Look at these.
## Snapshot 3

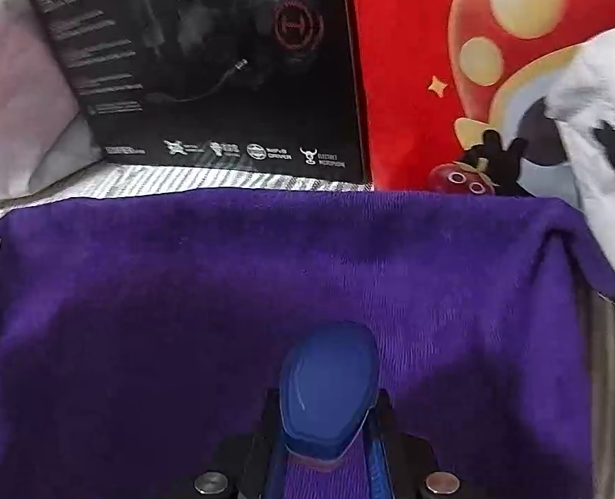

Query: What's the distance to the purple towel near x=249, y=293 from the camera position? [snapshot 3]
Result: about 0.200 metres
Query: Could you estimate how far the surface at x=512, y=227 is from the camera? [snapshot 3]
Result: about 0.161 metres
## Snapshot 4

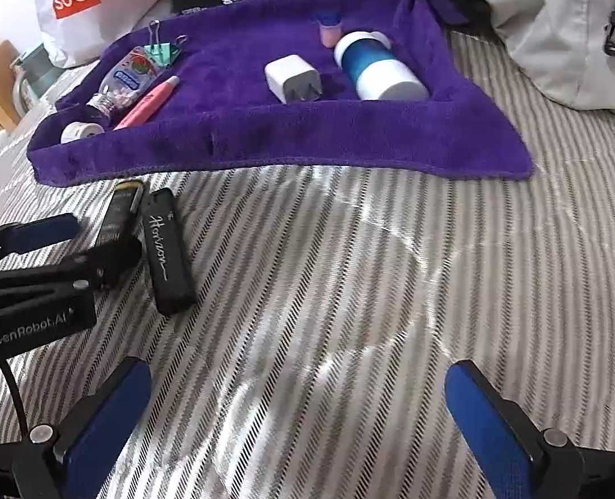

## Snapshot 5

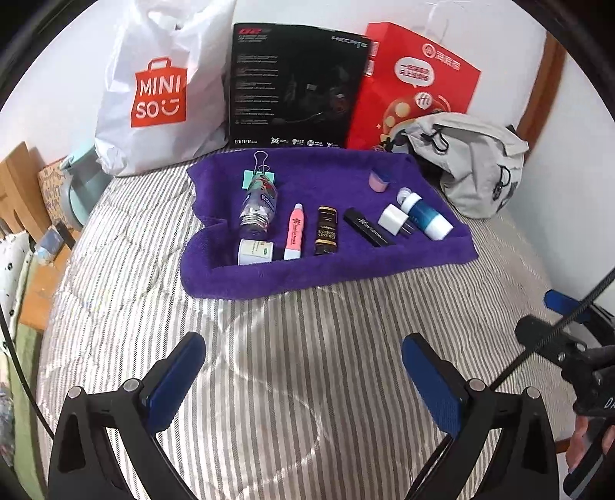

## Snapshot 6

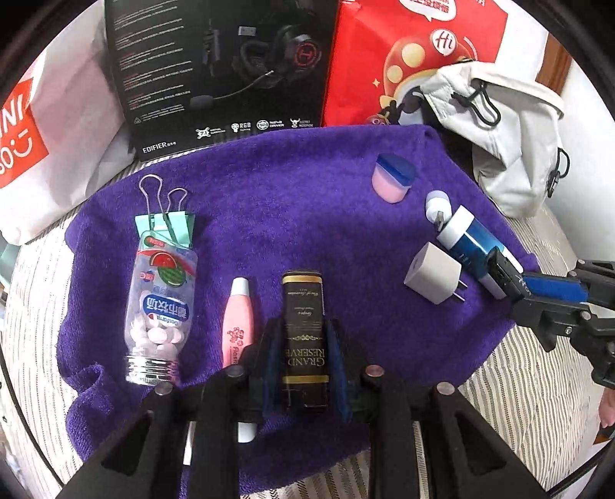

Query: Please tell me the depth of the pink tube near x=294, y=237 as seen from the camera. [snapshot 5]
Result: about 0.246 metres
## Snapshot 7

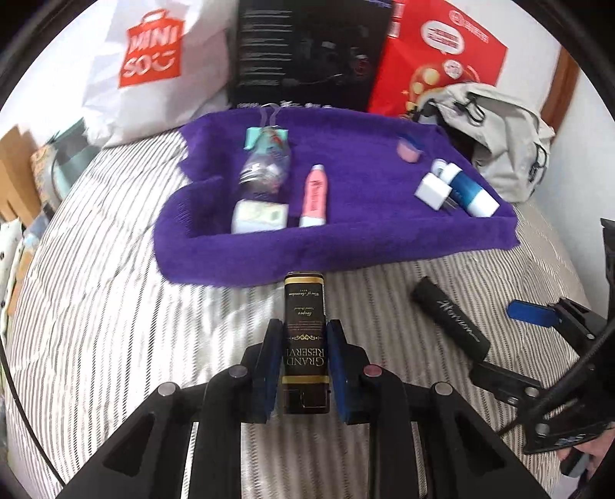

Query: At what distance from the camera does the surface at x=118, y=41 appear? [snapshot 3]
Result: about 0.217 metres
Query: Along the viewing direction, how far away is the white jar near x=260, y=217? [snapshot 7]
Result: about 0.139 metres
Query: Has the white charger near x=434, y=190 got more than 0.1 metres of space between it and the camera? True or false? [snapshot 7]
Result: true
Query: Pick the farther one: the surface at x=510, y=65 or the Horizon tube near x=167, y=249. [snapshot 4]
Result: the surface at x=510, y=65
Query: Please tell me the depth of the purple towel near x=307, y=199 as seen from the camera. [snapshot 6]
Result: about 0.177 metres
